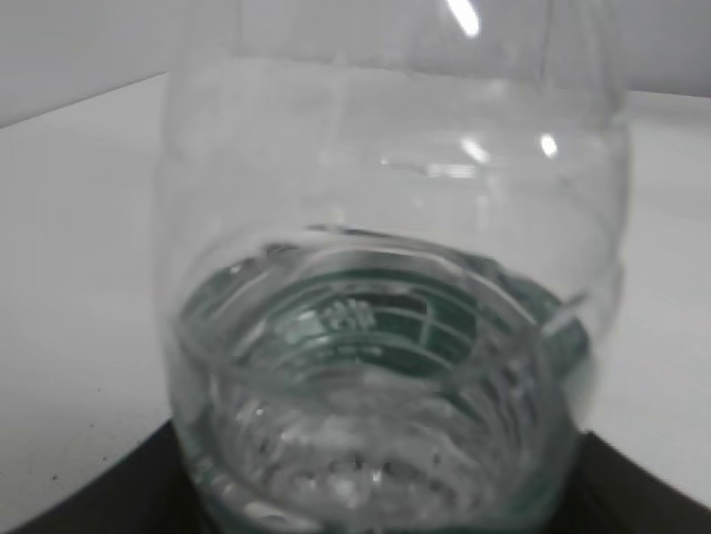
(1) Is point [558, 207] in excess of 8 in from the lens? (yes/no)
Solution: yes
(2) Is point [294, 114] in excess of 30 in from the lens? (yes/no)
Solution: no
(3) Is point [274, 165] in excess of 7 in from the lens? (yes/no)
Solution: yes
